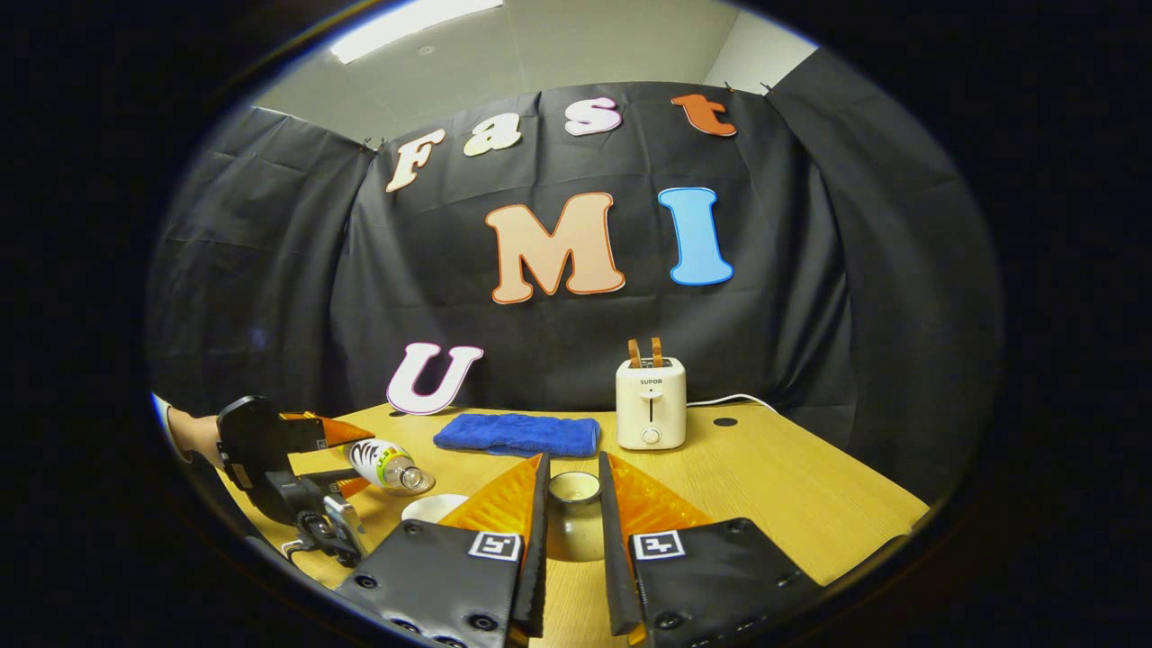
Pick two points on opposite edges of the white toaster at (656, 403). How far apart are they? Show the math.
Physical span: about 12.2 cm
Opposite edges: (616, 403), (686, 403)
Apparent span = 686 - 616 = 70 px
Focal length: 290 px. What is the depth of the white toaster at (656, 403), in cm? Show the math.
Depth = focal length * physical span / apparent span = 290 * 12.2 / 70 = 50.5 cm
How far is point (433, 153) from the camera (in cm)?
89.9
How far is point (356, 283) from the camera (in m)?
0.940
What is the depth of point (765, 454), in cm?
37.0
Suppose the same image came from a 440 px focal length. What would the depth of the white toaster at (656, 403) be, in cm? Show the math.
Depth = focal length * physical span / apparent span = 440 * 12.2 / 70 = 76.7 cm
